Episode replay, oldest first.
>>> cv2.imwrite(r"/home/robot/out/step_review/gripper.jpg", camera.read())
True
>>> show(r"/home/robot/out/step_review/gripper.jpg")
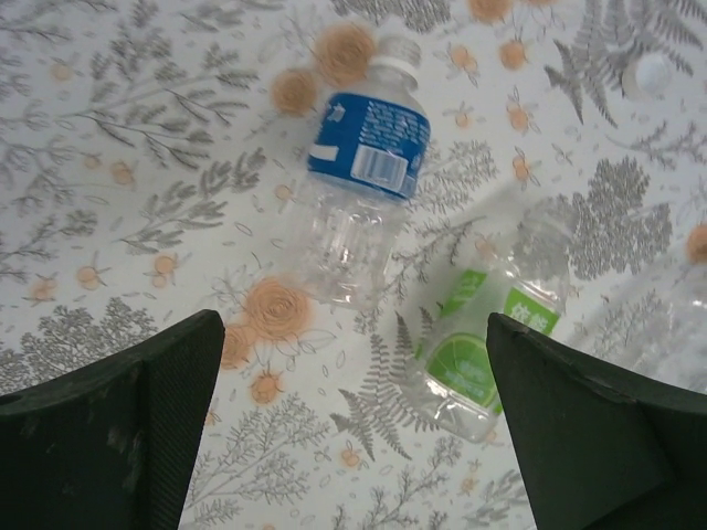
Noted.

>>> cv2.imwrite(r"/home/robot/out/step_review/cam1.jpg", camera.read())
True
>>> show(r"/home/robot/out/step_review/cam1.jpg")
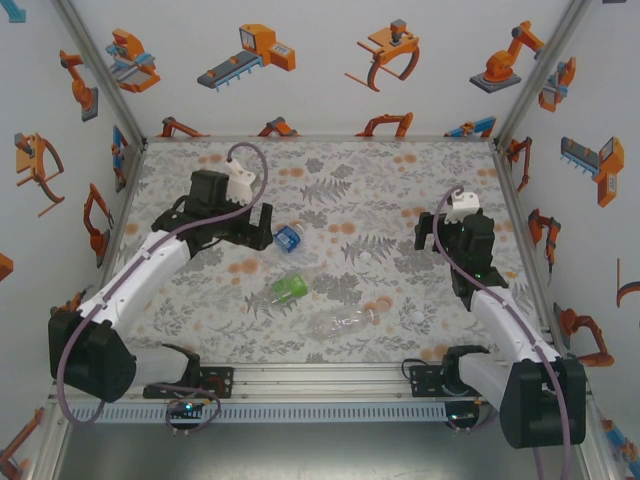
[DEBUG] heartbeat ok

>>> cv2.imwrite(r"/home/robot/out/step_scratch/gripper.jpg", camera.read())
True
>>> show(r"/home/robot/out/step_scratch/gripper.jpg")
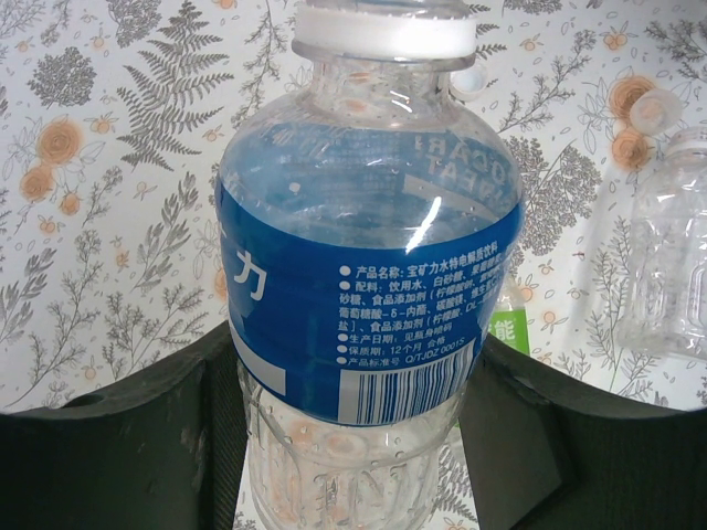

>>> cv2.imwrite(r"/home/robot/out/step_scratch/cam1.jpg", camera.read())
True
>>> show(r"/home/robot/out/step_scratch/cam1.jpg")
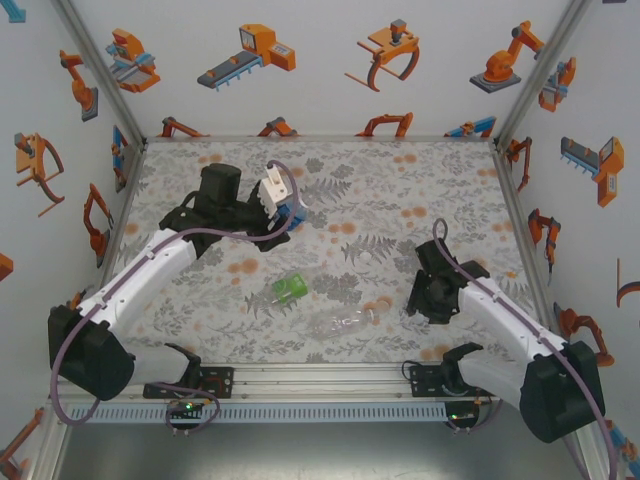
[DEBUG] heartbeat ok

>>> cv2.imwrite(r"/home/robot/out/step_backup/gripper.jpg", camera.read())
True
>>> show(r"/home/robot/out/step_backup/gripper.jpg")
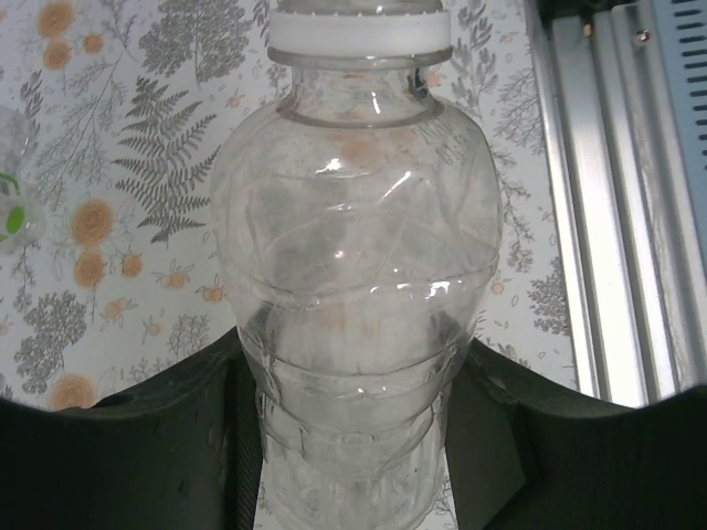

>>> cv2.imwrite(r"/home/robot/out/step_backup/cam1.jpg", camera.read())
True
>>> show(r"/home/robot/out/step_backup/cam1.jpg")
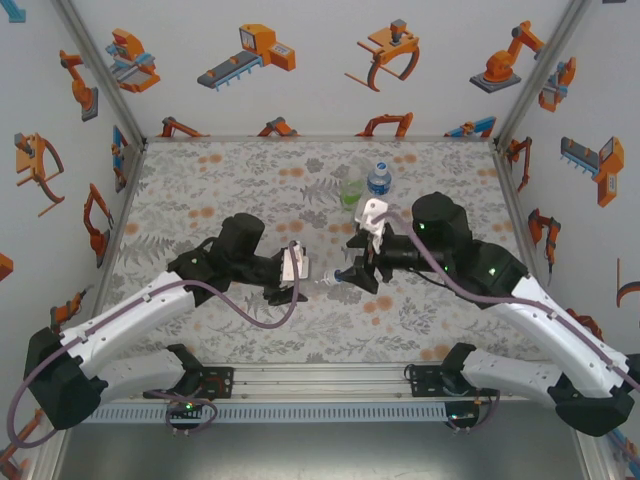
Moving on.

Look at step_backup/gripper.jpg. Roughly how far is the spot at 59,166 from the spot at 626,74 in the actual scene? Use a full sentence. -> The spot at 59,166 and the spot at 626,74 are 472 mm apart.
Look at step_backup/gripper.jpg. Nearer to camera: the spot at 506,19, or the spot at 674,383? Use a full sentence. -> Between the spot at 506,19 and the spot at 674,383, the one more in the foreground is the spot at 674,383.
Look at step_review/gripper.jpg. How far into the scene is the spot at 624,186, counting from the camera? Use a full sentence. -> Judging by eye, the spot at 624,186 is 322 mm from the camera.
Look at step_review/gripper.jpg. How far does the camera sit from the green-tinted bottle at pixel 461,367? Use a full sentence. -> The green-tinted bottle at pixel 461,367 has a depth from the camera of 258 mm.
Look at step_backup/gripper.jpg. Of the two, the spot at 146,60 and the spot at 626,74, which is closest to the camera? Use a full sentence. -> Of the spot at 146,60 and the spot at 626,74, the camera is closer to the spot at 626,74.
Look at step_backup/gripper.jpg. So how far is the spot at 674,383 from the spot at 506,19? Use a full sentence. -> As the crow flies, the spot at 674,383 to the spot at 506,19 is 291 mm.
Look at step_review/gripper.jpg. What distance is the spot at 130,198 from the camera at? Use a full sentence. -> The camera is separated from the spot at 130,198 by 272 mm.
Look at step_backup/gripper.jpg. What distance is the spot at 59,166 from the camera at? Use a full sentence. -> Measured from the camera, the spot at 59,166 is 383 mm away.
